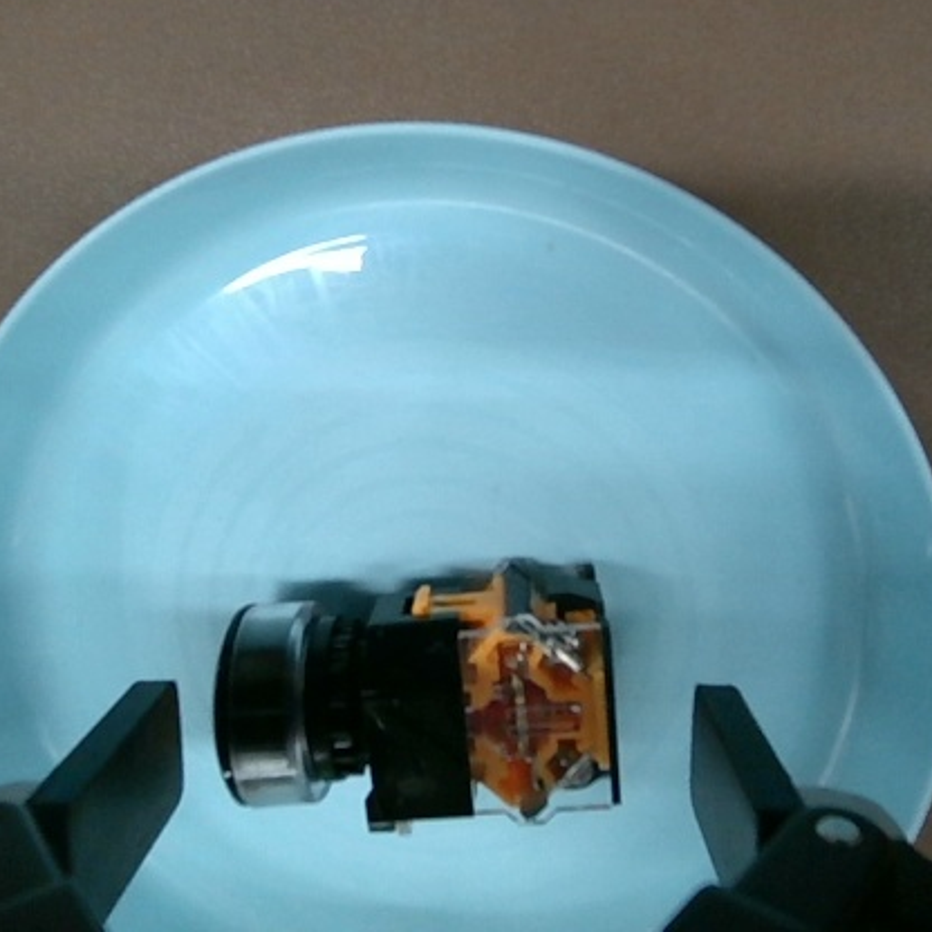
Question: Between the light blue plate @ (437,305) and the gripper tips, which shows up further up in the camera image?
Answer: The light blue plate @ (437,305)

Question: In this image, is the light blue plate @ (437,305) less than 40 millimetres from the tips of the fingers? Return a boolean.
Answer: False

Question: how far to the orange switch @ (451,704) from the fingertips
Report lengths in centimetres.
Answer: 3 centimetres

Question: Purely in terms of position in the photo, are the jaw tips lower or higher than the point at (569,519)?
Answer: Lower

